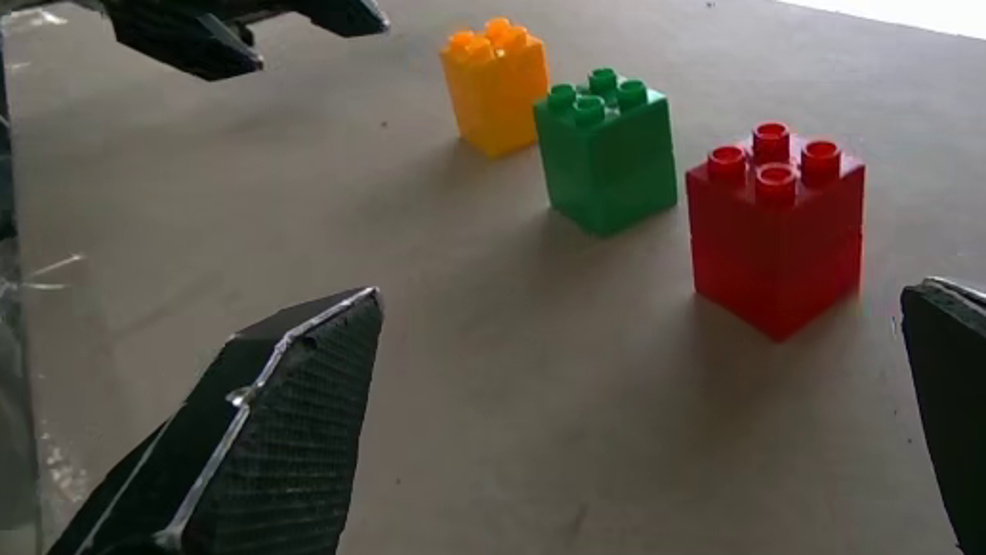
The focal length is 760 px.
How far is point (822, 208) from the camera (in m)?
0.178
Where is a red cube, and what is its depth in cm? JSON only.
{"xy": [777, 227], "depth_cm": 17.3}
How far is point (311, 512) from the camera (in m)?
0.077
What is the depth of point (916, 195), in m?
0.230
